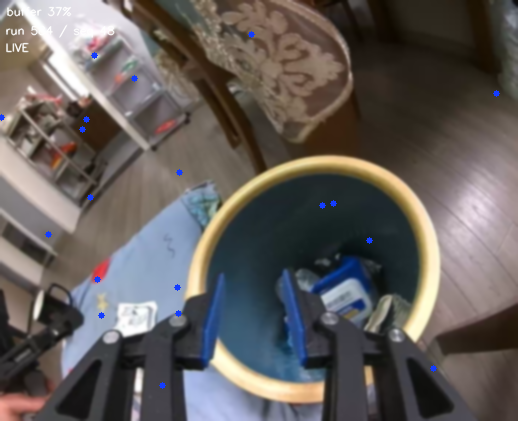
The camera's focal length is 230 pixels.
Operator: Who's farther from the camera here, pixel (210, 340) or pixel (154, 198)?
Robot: Pixel (154, 198).
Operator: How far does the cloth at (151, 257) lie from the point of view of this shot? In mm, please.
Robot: ~357 millimetres.
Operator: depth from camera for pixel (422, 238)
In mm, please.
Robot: ~157 millimetres.
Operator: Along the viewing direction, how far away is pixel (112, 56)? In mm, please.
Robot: ~1005 millimetres.
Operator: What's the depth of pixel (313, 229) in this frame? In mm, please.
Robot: ~345 millimetres.
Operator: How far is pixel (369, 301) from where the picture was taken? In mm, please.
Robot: ~280 millimetres.
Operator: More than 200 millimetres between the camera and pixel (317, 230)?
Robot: Yes.
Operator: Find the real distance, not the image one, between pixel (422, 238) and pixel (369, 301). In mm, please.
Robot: ~164 millimetres.
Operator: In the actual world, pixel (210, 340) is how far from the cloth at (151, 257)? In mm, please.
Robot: ~330 millimetres.
